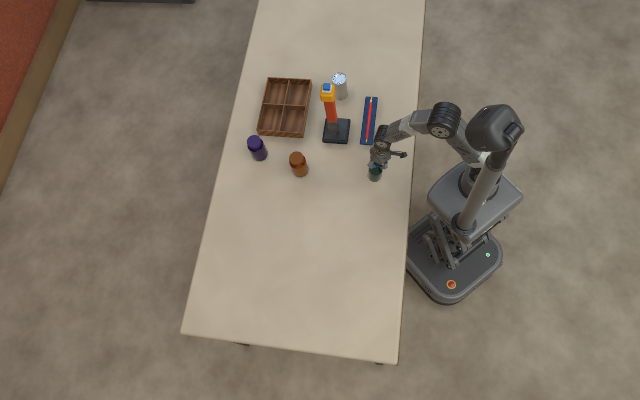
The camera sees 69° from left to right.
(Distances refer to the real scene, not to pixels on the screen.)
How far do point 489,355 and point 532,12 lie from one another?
2.369 metres

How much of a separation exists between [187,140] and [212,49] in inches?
30.48

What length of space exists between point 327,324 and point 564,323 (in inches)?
57.15

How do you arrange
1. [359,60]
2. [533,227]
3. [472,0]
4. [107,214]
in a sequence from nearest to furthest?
[359,60]
[533,227]
[107,214]
[472,0]

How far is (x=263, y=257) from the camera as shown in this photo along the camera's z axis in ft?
6.586

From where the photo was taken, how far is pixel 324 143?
7.149 ft

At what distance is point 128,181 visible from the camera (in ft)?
10.363

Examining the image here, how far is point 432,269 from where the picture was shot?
2466 millimetres

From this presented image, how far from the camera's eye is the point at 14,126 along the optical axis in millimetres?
3296

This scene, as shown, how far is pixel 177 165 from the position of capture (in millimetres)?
3161

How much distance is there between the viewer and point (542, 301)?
8.446 feet

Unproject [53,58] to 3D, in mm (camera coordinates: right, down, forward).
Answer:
(-2055, -1091, 3602)

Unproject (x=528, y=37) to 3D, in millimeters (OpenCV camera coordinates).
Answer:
(1437, -1120, 3220)

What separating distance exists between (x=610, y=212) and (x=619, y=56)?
112.4cm

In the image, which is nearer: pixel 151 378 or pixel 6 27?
pixel 151 378

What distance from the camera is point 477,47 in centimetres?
323.7

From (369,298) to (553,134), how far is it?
182.7cm

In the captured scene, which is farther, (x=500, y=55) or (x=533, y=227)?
(x=500, y=55)

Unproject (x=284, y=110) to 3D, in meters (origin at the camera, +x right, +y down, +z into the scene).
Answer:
(-0.170, -0.427, 2.231)

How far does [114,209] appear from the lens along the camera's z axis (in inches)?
121.71

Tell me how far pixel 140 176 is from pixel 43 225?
0.708 m

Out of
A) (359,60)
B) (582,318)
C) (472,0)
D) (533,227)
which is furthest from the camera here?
(472,0)

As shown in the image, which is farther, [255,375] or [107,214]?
[107,214]
